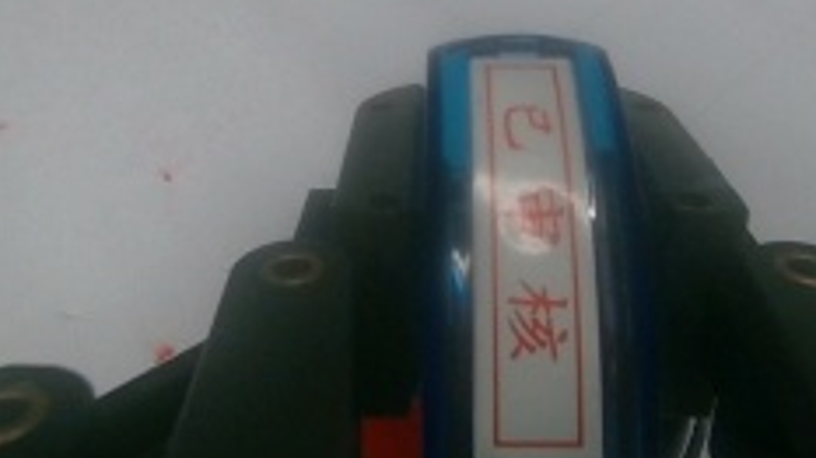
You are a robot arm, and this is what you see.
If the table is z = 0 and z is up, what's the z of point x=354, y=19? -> approx. 0 cm
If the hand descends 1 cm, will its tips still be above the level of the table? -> yes
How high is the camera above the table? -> approx. 13 cm
